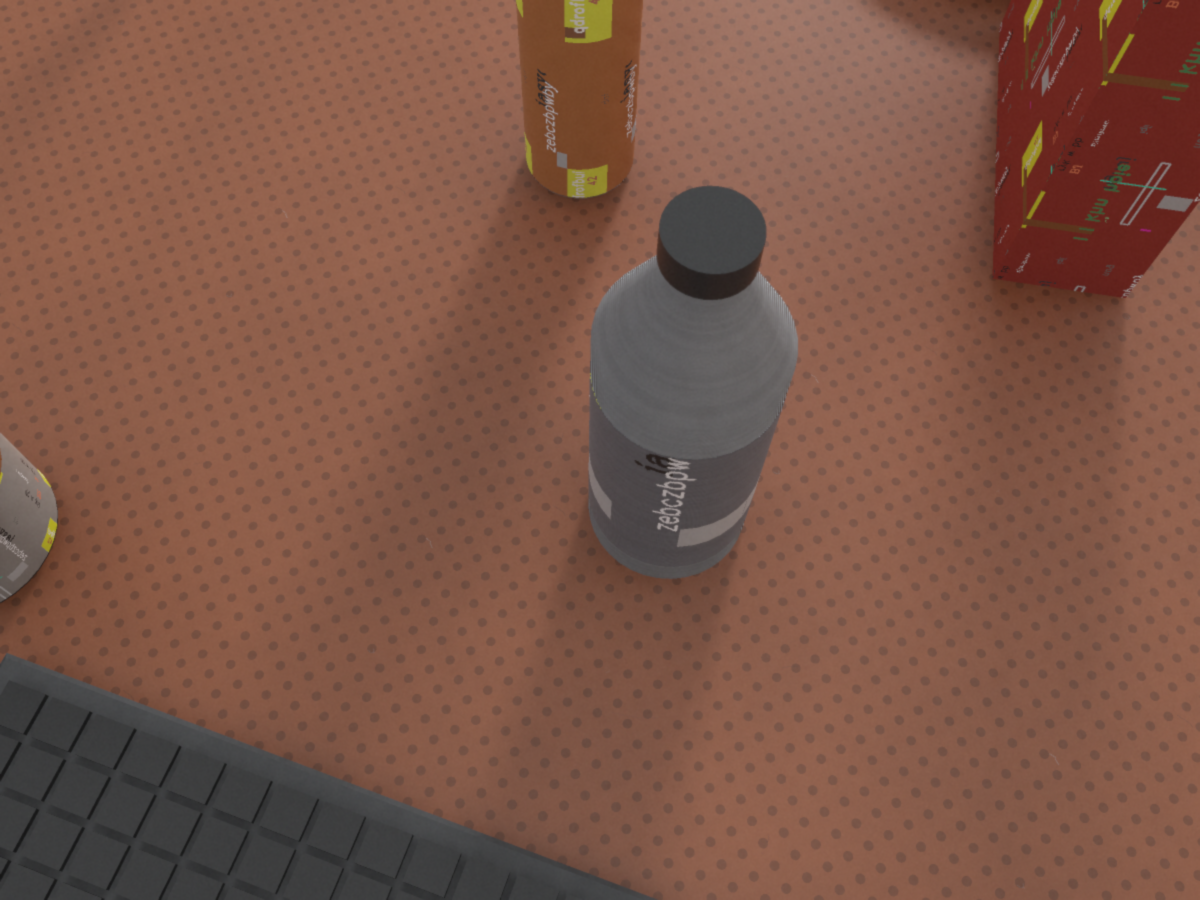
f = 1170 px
Measured from the camera, the farther of point (244,750) and the bottle located at (686,388) is point (244,750).
Measured from the camera, the farther of point (766,492) and point (680,503) is point (766,492).
Measured from the camera, the farther of point (873,315) and point (19,842) is point (873,315).
Measured from the camera, the farther of point (181,801) and point (861,45) is point (861,45).
The Euclidean distance from the bottle located at (686,388) to point (244,750) measures 22.5 centimetres.
